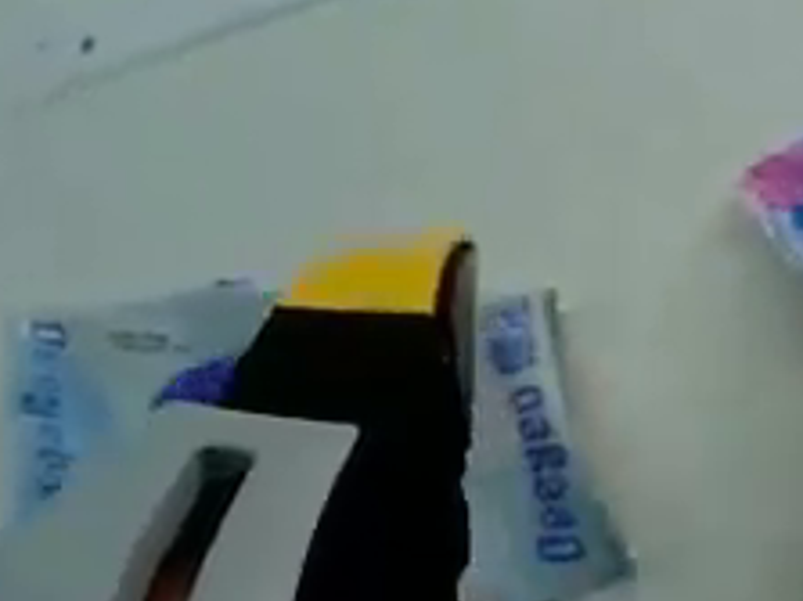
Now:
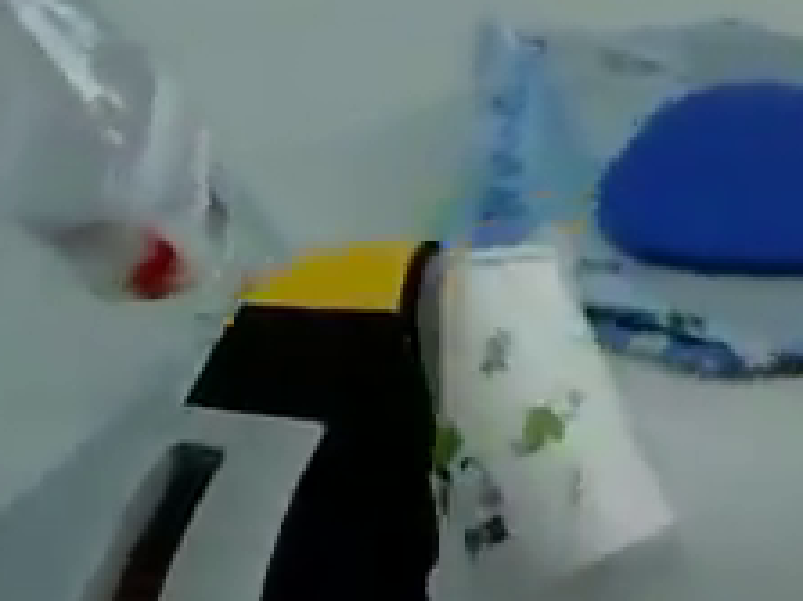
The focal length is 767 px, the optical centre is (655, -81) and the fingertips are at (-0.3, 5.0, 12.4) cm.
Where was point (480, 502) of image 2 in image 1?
out of view
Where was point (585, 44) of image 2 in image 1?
[96, 327]
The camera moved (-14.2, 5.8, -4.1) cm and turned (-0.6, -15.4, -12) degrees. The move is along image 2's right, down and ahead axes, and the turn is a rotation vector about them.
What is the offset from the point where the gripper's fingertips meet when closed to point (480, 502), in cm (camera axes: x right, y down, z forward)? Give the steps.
Same point in image 1: out of view, so can't triangulate
Depth by eye ~ 13.2 cm
Right of the camera ~ -3.9 cm
Down from the camera ~ 13.1 cm
From the fingertips = (right, down, depth) - fingertips = (-3.9, 13.1, 13.2) - (-0.3, 5.0, 12.4) = (-3.6, 8.1, 0.8) cm
Is that point where the fingertips would close? no
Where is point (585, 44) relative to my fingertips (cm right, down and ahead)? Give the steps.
Same point in image 1: (96, 327)
Lens distortion: too large to triangulate
Depth by eye ~ 28.6 cm
Right of the camera = (x - centre x) * depth / focal length = (585 - 655) * 28.6 / 767 = -2.6 cm
Down from the camera = (y - centre y) * depth / focal length = (44 - (-81)) * 28.6 / 767 = 4.7 cm
From the fingertips = (right, down, depth) - fingertips = (-2.6, 4.7, 28.6) - (-0.3, 5.0, 12.4) = (-2.3, -0.3, 16.2) cm
Is that point where the fingertips would close? no
